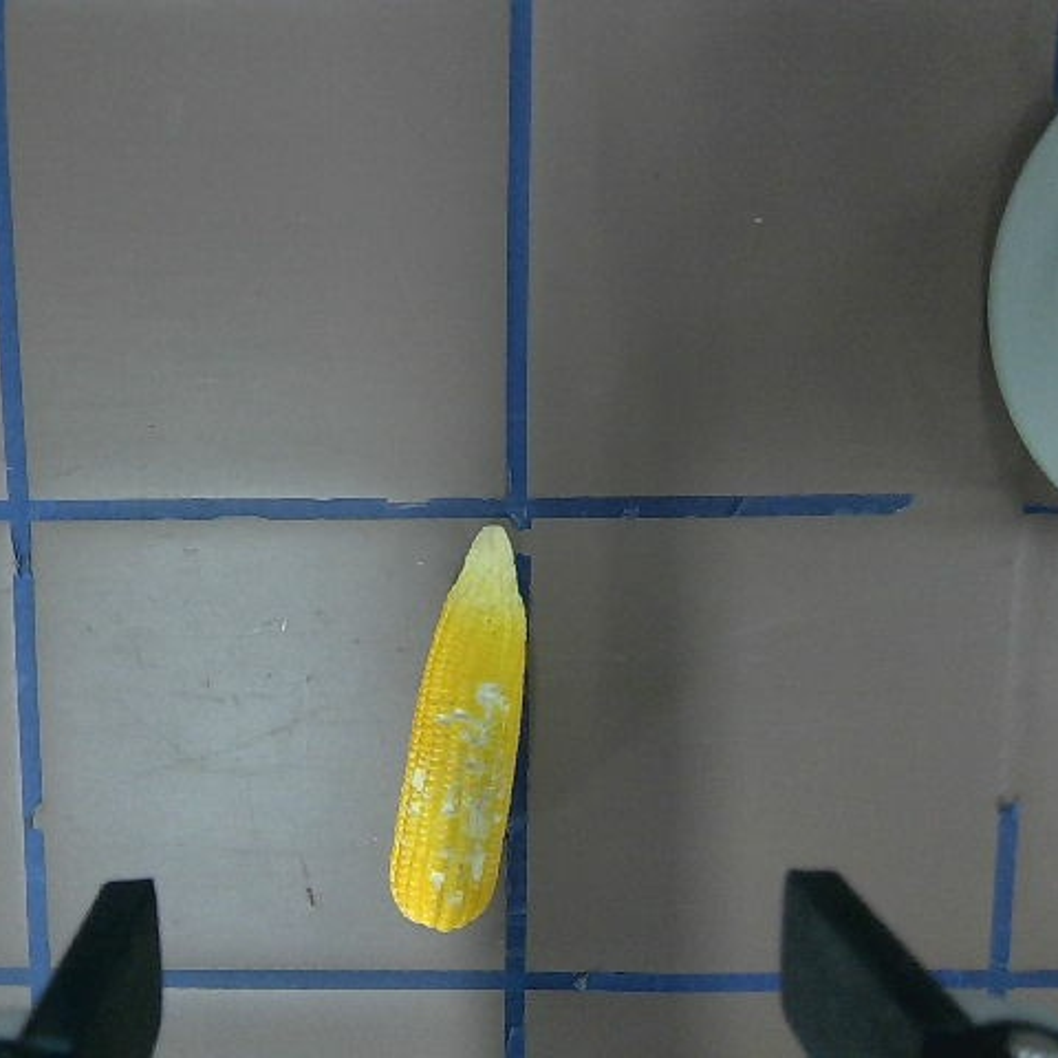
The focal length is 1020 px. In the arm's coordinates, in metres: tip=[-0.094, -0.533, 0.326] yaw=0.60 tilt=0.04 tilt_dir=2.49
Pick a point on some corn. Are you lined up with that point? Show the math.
Corn: pixel (452, 814)
Spot straight below the gripper: (424, 601)
Offset right in the image ≈ 0.010 m
Offset up in the image ≈ -0.089 m
Image right, in the arm's axes = (cos(yaw), sin(yaw)) = (cos(0.60), sin(0.60)) = (0.825, 0.565)
Image up, in the arm's axes = (-sin(yaw), cos(yaw)) = (-0.565, 0.825)
Move = offset right × image right + offset up × image up = 0.010 × (0.825, 0.565) + (-0.089) × (-0.565, 0.825) = (0.059, -0.068) m
New position = tip + move = (-0.094, -0.533) + (0.059, -0.068) = (-0.035, -0.601) m
Distance to move = √(0.059² + (-0.068)²) = 0.090 m
Lined up (within 0.02 m)? 0.090 ≥ 0.02, so no
